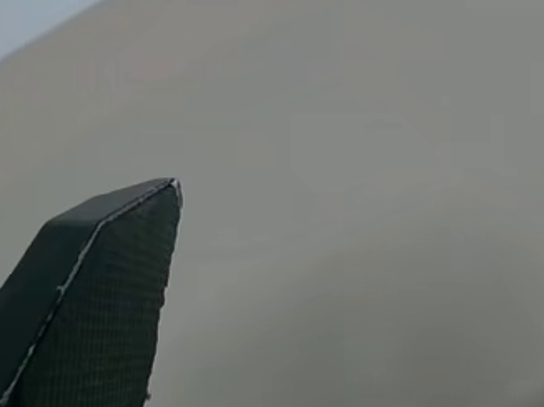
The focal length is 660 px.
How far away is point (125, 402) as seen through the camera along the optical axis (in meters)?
0.084

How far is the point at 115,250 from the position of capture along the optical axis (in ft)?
0.268

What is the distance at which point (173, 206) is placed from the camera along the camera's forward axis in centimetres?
10.3

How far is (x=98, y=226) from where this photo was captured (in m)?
0.078

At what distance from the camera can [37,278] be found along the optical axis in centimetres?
7.1
